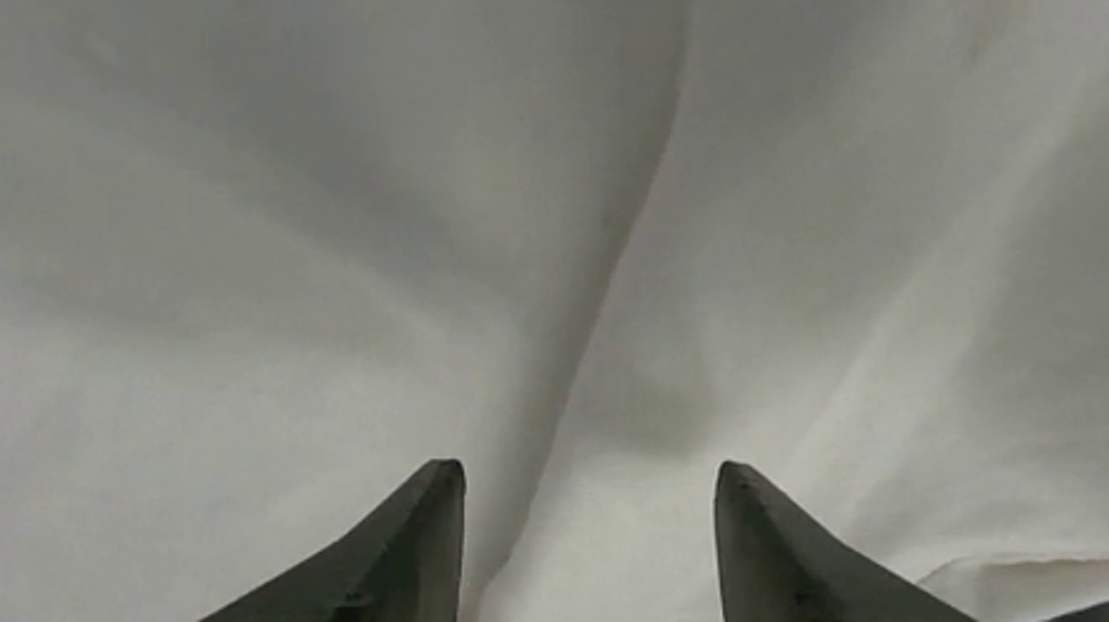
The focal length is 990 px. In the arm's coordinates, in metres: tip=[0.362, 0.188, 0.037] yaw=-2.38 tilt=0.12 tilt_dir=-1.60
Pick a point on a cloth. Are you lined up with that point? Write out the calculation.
Cloth: pixel (886, 126)
Going straight down, the gripper lands at: (579, 398)
Gap right in the picture ≈ 0.043 m
Gap up in the picture ≈ 0.046 m
Picture right, in the arm's axes = (cos(yaw), sin(yaw)) = (cos(-2.38), sin(-2.38)) = (-0.724, -0.690)
Picture up, in the arm's axes = (-sin(yaw), cos(yaw)) = (0.690, -0.724)
Move = gap right × picture right + gap up × picture up = 0.043 × (-0.724, -0.690) + 0.046 × (0.690, -0.724) = (0.001, -0.063) m
New position = tip + move = (0.362, 0.188) + (0.001, -0.063) = (0.363, 0.125) m
Distance to move = √(0.001² + (-0.063)²) = 0.063 m
Lined up (within 0.02 m)? 0.063 ≥ 0.02, so no
